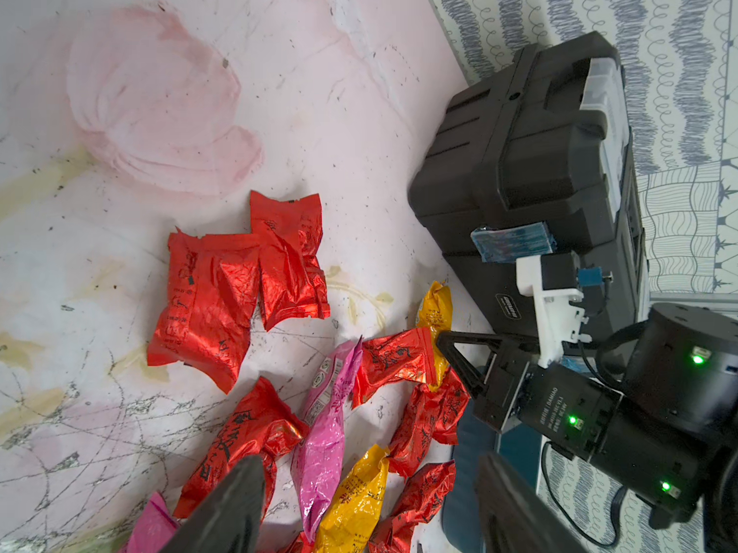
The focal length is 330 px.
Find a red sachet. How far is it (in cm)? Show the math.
Pixel: (201, 334)
Edges: (168, 299), (251, 315)
Apparent size = √((251 − 168)² + (315 − 299)²) = 85 px
Real size ≈ 5.1 cm
Distance from the camera = focal length × real size ÷ apparent size = 330 × 5.1 ÷ 85 = 19.8 cm
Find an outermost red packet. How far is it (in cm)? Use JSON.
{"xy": [430, 485], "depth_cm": 35.2}
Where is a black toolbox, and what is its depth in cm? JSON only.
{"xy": [519, 164], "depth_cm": 28.5}
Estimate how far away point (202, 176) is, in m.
0.225
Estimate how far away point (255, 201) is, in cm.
24.6
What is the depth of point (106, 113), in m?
0.188
